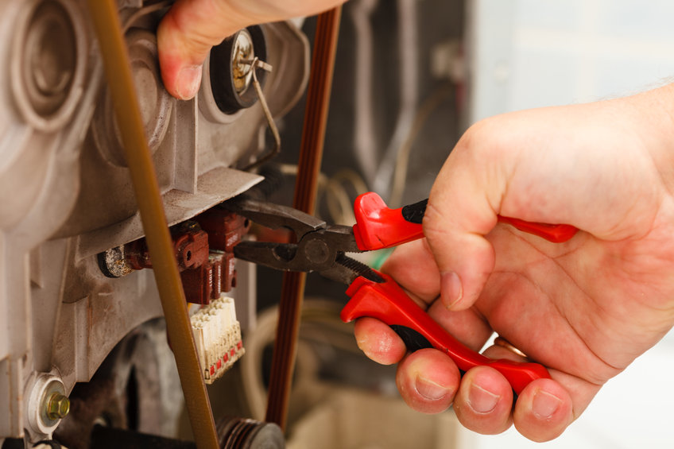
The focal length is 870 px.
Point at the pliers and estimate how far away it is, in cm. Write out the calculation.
Pixel: (370, 280)
Edge pixels: (227, 202), (549, 376)
Span in pixels = √((549 - 227)² + (376 - 202)²) = 366 px
Real span ≈ 15.7 cm
Depth = focal length × real span / span in pixels = 870 × 15.7 / 366 = 37.3 cm
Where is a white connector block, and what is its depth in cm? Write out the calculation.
Pixel: (217, 337)
Edge pixels: (211, 383), (221, 295)
Span in pixels = √((221 - 211)² + (383 - 295)²) = 89 px
Real span ≈ 3.7 cm
Depth = focal length × real span / span in pixels = 870 × 3.7 / 89 = 36.2 cm
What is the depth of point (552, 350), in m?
0.404
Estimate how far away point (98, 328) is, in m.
0.339
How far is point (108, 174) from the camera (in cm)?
31.6
